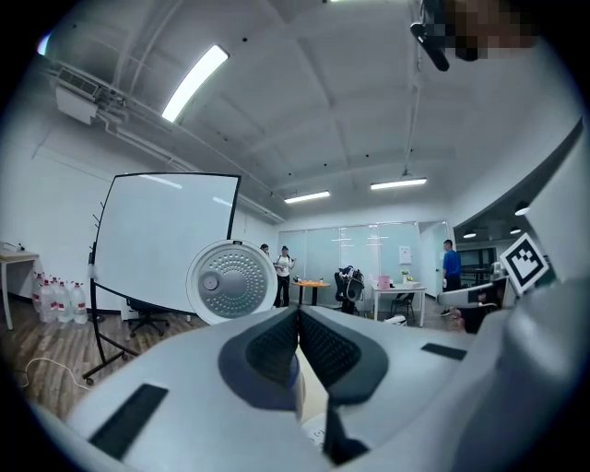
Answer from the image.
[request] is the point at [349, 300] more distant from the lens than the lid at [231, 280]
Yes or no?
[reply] Yes.
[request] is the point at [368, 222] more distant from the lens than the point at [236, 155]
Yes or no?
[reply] Yes.
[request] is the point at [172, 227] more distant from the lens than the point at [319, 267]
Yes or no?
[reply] No.
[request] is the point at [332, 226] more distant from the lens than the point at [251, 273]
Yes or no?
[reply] Yes.
